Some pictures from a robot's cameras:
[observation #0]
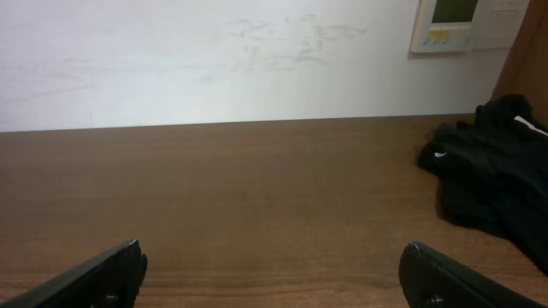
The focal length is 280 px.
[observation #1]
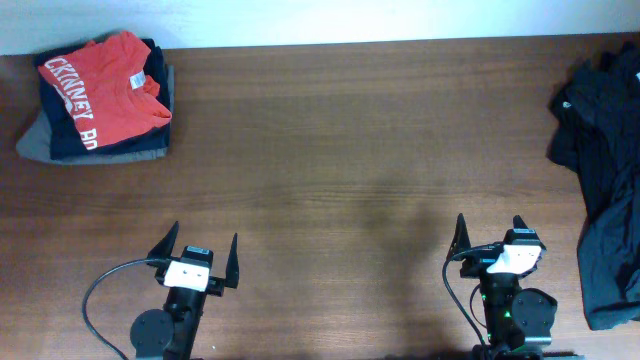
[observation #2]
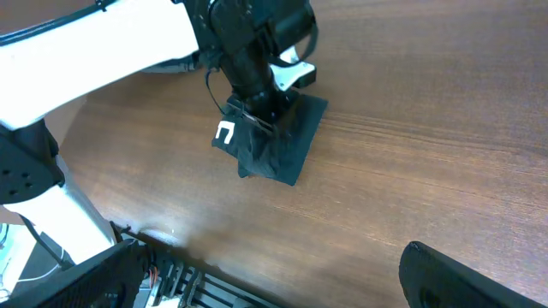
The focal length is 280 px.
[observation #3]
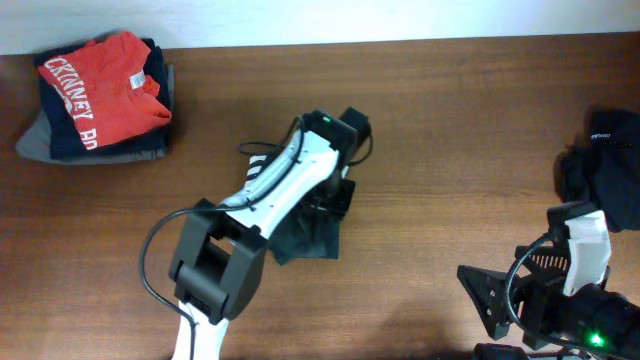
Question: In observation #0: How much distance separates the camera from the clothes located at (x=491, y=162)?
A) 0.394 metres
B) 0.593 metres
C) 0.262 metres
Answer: A

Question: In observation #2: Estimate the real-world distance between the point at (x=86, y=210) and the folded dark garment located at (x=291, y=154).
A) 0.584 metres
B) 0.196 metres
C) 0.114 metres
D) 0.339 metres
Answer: D

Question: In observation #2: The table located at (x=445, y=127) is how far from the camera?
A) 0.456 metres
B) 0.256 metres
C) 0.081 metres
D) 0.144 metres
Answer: A

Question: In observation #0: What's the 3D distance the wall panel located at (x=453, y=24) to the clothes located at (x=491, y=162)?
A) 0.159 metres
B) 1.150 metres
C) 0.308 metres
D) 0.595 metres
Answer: C

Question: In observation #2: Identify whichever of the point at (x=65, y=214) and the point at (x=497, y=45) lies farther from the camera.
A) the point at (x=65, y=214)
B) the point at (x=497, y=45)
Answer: B

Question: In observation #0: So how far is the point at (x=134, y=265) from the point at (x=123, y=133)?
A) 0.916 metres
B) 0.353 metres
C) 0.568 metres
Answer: C

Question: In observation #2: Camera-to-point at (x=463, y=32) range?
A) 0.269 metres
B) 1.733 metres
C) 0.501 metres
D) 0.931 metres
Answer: C

